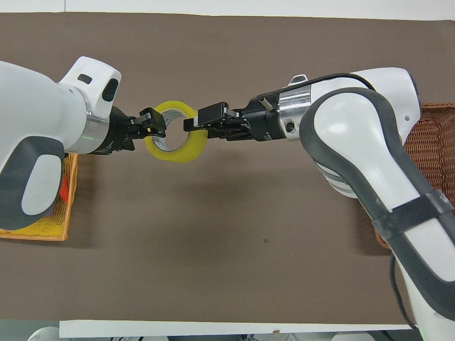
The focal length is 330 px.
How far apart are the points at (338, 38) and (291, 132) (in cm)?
53.1
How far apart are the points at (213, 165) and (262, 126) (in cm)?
34.9
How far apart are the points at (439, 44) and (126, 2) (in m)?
0.841
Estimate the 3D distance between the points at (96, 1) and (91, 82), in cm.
59.2
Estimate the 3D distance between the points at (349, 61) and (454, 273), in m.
0.716
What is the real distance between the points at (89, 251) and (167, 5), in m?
0.679
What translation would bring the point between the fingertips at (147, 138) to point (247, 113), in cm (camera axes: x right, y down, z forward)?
17.7, -3.1, -10.7
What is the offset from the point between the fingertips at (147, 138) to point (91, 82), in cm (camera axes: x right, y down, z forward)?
-3.5, -5.5, -20.2
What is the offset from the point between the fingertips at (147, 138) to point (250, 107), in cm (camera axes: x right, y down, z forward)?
18.3, -4.0, -10.7
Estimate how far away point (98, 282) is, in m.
0.831
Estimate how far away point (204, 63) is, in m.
0.877
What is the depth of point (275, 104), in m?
0.501
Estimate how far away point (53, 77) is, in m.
0.873
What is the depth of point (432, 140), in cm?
84.6
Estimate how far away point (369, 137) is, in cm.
33.6
